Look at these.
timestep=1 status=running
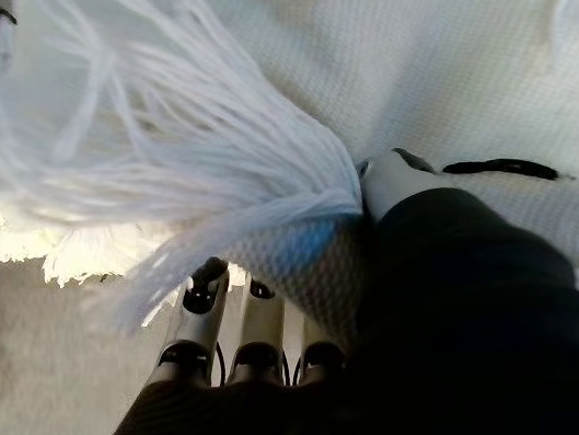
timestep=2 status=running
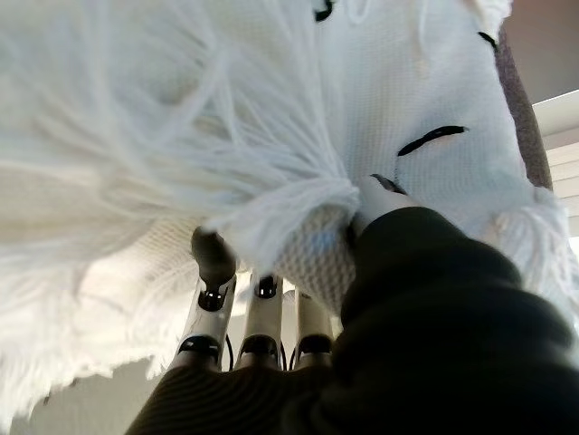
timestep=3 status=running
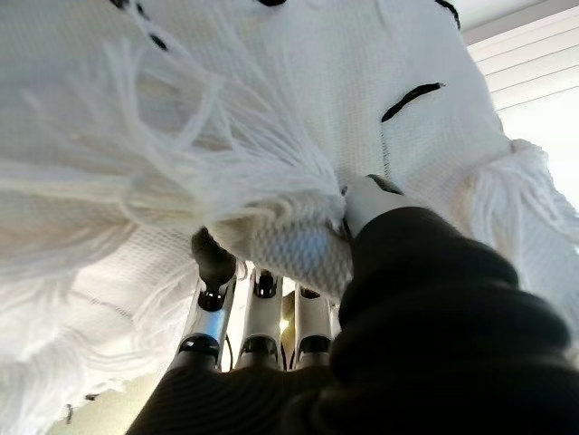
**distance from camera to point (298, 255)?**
Approximately 8.9 cm.

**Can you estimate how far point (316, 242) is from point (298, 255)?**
Approximately 0.7 cm.

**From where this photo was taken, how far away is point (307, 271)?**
Approximately 8.9 cm.

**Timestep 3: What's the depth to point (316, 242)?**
Approximately 8.9 cm.

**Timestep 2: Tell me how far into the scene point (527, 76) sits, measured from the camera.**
Approximately 72.5 cm.

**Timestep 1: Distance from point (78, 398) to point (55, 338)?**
Approximately 5.3 cm.

